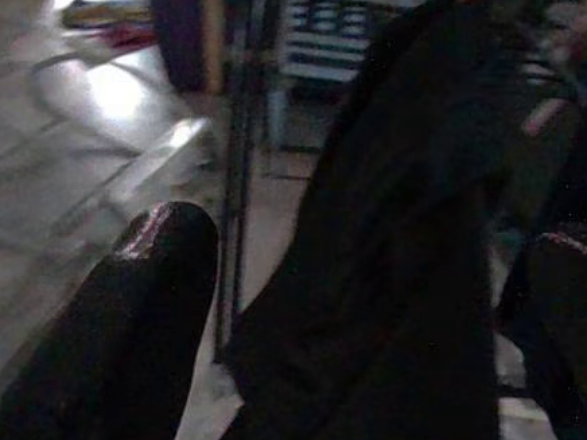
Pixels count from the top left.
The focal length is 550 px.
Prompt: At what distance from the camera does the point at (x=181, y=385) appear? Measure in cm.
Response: 8.5

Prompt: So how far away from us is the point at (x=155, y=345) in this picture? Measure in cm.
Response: 7.2

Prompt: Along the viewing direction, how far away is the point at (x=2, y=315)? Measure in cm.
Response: 89.8

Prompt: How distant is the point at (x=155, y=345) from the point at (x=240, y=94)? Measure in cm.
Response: 67.5

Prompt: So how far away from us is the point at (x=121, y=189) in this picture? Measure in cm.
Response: 96.3

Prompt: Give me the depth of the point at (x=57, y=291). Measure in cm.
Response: 93.7

